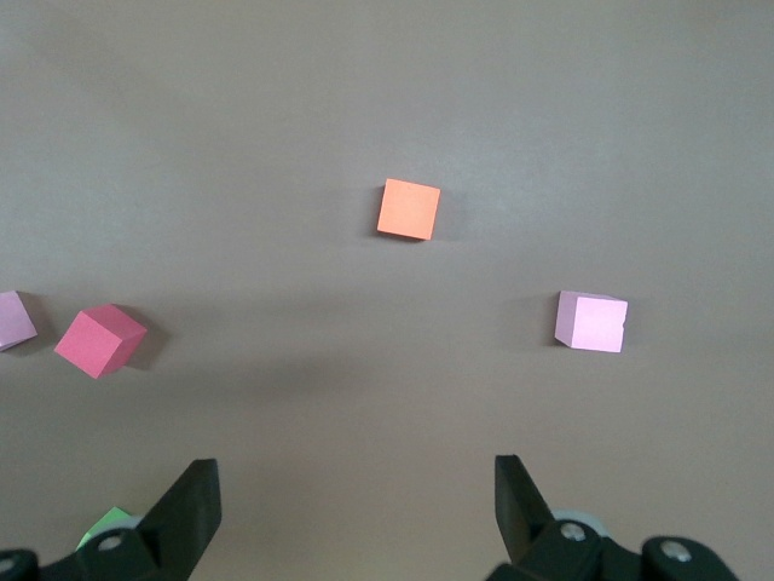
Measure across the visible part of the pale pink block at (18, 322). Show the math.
Real size ≈ 6.2 cm
Edge pixels: (18, 295), (18, 343)
Size in the image = 343 - 295 = 48 px
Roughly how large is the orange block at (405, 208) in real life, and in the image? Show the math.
Real size ≈ 6.1 cm
Edge pixels: (382, 204), (435, 215)
Size in the image = √((435 - 382)² + (215 - 204)²) = 54 px
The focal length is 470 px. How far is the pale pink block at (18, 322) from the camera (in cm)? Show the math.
Depth = focal length × real size / size in the image = 470 × 6.2 / 48 = 60.7 cm
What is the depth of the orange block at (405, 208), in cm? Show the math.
Depth = focal length × real size / size in the image = 470 × 6.1 / 54 = 53.1 cm
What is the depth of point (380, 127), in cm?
57.8
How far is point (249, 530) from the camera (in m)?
0.646
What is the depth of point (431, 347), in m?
0.615
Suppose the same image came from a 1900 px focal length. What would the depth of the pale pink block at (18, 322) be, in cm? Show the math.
Depth = focal length × real size / size in the image = 1900 × 6.2 / 48 = 245.4 cm
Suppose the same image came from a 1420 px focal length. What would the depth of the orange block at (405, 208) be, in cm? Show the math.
Depth = focal length × real size / size in the image = 1420 × 6.1 / 54 = 160.4 cm
